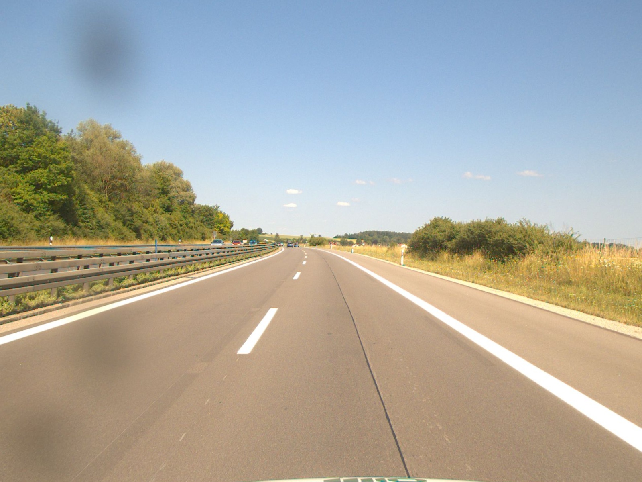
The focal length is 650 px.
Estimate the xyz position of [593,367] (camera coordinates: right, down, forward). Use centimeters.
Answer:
(341, 151, 802)

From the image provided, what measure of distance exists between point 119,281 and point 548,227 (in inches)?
822

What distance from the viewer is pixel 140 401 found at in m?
6.18

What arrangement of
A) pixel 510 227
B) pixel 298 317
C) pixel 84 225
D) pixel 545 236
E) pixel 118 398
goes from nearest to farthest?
pixel 118 398 < pixel 298 317 < pixel 545 236 < pixel 510 227 < pixel 84 225

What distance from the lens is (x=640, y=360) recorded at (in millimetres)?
8625

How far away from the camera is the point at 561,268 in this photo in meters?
23.6

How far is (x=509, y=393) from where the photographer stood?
667 centimetres

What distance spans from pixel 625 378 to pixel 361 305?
28.3ft

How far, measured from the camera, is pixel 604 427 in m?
5.39

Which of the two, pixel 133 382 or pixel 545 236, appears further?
pixel 545 236

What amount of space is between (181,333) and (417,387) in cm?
503

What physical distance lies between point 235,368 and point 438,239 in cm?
4217

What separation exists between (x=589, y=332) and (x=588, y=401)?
17.8 ft

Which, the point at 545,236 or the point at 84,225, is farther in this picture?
the point at 84,225

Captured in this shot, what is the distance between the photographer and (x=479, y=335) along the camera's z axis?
1074 cm

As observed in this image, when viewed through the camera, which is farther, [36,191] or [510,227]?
[36,191]

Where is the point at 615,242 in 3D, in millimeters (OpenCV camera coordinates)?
(10160, 37, 22054)

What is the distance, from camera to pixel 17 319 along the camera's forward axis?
12107 mm

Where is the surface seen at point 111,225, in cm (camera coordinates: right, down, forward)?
(-2526, -182, 7908)

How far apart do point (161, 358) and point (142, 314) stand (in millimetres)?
4991

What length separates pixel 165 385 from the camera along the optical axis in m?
6.78

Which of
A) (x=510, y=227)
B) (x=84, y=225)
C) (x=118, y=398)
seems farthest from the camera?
(x=84, y=225)

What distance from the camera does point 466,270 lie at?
1406 inches
